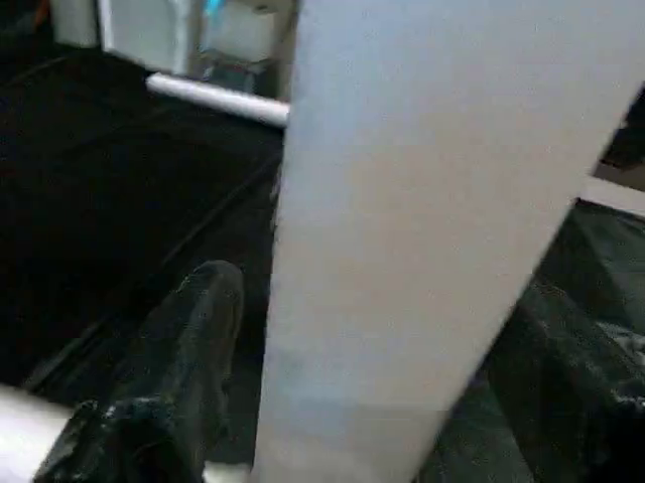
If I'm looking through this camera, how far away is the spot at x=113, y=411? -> Its depth is about 5.9 centimeters.
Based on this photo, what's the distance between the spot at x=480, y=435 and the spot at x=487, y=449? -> 0.8 centimeters
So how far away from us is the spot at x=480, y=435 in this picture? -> Depth: 22.7 centimeters.
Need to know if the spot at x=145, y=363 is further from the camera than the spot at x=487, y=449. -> nope
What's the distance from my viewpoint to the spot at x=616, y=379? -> I'd say 6.1 centimeters.
